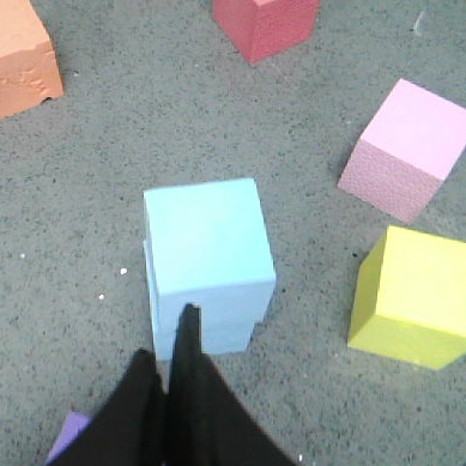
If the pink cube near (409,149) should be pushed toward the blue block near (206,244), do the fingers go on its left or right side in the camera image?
Right.

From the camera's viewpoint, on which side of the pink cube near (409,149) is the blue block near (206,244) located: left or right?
Left.

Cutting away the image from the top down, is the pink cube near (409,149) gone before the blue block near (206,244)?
Yes.

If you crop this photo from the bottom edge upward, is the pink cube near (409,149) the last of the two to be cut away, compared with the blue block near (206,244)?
Yes.

